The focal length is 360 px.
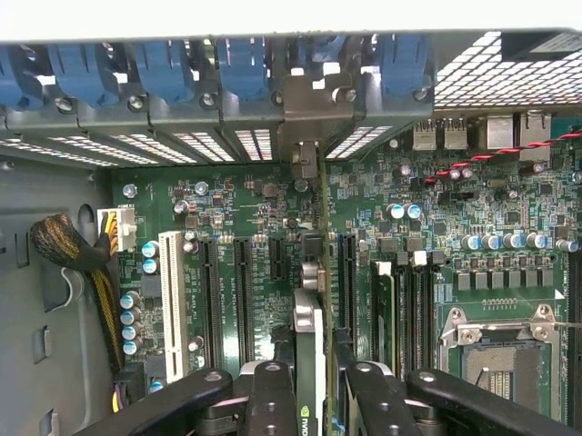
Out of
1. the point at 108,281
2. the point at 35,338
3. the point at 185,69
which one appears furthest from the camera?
the point at 108,281

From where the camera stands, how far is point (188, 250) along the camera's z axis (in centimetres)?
20.1

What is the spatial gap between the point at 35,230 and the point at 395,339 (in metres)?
0.191

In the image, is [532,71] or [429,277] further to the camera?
[429,277]

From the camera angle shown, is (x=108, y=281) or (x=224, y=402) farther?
(x=108, y=281)

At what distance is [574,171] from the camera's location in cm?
21.8

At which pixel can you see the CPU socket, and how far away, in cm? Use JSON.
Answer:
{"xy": [500, 360], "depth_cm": 22.0}

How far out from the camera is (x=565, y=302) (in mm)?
221

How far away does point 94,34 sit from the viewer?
0.060m

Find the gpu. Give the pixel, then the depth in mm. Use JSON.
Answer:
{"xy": [309, 336], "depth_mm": 143}

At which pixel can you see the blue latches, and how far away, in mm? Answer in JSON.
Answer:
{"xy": [241, 68], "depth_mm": 89}

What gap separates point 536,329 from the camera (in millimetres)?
217

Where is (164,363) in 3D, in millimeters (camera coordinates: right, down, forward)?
(-74, 84, 210)

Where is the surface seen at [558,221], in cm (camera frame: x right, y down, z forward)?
(16.6, -0.1, 21.8)

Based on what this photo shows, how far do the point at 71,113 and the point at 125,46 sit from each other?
0.025m

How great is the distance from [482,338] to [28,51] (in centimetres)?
25.4

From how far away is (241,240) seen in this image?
0.207 metres

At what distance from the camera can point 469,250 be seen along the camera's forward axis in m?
0.218

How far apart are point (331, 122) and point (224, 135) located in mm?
38

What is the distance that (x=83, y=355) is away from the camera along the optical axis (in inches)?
7.27
